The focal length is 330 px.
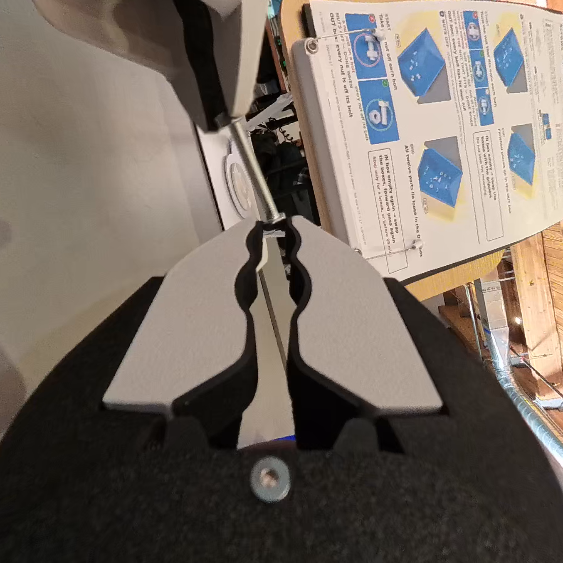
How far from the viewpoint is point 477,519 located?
0.050 meters

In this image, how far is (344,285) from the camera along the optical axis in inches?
3.67

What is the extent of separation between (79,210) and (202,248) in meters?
0.102

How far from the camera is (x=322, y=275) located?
0.315 ft

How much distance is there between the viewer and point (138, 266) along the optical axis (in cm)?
20.5

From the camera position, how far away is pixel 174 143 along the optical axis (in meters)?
0.281

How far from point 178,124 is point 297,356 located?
0.293 m

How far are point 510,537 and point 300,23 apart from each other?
363 mm

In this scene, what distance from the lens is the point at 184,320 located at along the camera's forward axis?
8.2 cm

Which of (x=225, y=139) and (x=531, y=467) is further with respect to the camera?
(x=225, y=139)

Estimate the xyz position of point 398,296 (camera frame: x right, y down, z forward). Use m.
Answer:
(0.031, 0.003, 0.090)

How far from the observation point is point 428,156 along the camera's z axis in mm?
351

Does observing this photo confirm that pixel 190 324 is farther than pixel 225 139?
No

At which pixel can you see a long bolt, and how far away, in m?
[252, 167], 0.131 m

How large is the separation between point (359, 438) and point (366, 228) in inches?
11.55

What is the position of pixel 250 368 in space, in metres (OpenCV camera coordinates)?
(-0.007, 0.018, 0.075)

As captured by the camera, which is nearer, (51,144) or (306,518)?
(306,518)

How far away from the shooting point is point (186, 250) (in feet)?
0.887
